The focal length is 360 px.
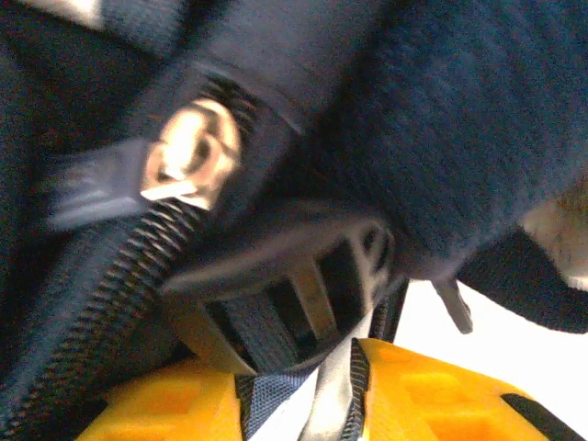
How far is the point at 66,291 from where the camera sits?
0.06 meters

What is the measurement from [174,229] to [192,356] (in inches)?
1.24

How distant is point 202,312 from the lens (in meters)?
0.06

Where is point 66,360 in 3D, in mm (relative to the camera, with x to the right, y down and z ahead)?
(-39, 24, 61)

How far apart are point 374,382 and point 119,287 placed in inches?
2.01

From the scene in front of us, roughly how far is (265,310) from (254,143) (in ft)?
0.10

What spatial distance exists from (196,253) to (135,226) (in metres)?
0.01

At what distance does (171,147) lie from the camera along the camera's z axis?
0.06 metres

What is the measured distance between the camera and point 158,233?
6.3 cm

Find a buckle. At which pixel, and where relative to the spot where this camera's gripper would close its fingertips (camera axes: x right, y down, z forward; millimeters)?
[295,286], offset (-1, -24, -28)

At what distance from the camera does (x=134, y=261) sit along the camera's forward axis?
0.06m

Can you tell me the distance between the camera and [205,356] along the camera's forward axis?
67mm

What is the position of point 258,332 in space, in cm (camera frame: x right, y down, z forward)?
(-0.7, 2.1, 6.6)

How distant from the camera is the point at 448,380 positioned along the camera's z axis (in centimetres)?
6.9

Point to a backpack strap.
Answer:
[268,397]

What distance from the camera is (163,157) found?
0.202ft
